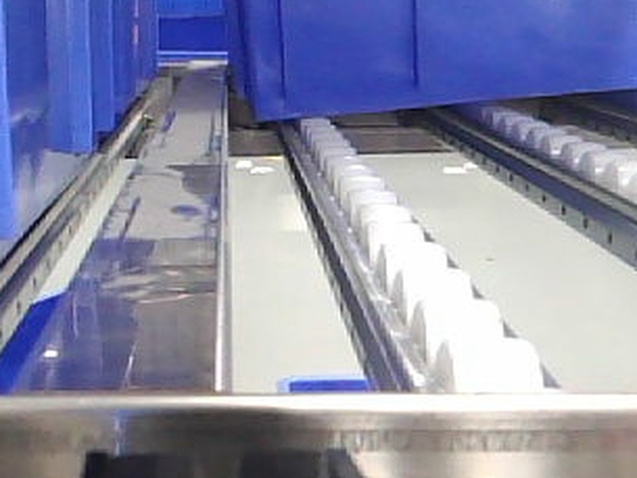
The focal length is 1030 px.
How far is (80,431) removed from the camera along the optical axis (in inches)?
6.53

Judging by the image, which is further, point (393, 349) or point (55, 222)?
point (55, 222)

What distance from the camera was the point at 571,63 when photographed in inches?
31.10

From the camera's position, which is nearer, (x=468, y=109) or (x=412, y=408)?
(x=412, y=408)

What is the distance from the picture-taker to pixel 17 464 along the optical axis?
0.166m

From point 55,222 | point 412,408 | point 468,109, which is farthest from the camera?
point 468,109

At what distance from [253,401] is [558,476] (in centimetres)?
5.2

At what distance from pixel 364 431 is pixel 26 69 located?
271 mm

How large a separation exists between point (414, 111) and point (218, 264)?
0.655 meters

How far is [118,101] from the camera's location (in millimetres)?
729

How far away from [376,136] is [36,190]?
51.1 centimetres

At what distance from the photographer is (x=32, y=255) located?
0.431m

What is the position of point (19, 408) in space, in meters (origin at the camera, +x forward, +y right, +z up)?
(0.167, -0.049, -0.028)

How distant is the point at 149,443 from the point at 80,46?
0.337 m

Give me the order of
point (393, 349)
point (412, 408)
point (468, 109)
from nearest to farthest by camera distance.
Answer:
point (412, 408), point (393, 349), point (468, 109)

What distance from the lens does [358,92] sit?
78.3 centimetres

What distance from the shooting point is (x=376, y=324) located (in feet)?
1.119

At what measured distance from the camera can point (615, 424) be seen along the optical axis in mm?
181

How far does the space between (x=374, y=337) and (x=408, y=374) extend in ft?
0.135

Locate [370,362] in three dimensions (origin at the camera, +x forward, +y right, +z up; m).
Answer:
(0.339, 0.017, -0.040)

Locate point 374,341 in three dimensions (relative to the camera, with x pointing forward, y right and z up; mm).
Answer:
(337, 18, -33)

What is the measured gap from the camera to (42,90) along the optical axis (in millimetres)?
433
